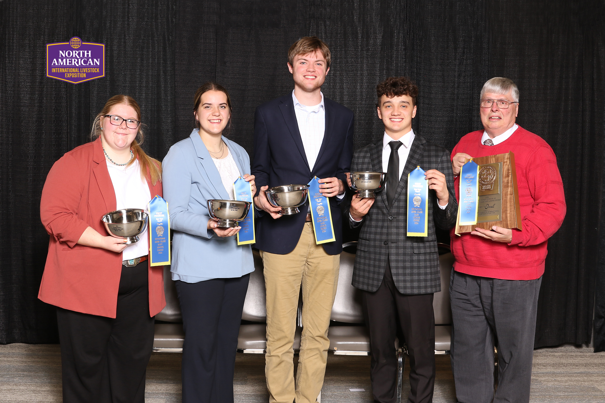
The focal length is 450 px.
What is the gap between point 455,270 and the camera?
8.20 feet

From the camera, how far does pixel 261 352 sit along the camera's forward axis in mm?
2525

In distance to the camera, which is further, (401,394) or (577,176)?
(577,176)

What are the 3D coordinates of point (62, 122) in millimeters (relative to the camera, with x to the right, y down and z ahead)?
(-1917, -633, 3559)

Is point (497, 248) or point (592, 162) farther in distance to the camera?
point (592, 162)

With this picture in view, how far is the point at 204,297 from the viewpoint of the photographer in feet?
6.87

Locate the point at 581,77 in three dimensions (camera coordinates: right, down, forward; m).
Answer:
(2.23, -0.99, 3.56)

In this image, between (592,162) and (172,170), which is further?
(592,162)

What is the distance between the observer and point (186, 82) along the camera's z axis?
337 centimetres

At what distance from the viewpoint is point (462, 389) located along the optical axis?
2.45m

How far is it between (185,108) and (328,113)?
4.80 ft

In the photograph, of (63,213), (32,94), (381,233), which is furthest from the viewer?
(32,94)

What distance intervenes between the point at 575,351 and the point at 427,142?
2.51 meters

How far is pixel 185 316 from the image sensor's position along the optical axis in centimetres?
212

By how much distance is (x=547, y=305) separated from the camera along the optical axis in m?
3.59

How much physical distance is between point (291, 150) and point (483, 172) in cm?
97

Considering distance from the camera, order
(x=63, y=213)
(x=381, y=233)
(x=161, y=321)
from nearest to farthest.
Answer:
(x=63, y=213)
(x=381, y=233)
(x=161, y=321)

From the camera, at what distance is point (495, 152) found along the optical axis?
7.68 ft

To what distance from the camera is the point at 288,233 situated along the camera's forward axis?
7.46 feet

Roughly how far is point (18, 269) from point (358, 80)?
309cm

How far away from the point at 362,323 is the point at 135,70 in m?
2.54

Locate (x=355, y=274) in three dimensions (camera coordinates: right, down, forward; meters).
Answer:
(0.28, 0.38, 2.34)

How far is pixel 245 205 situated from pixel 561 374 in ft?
8.82
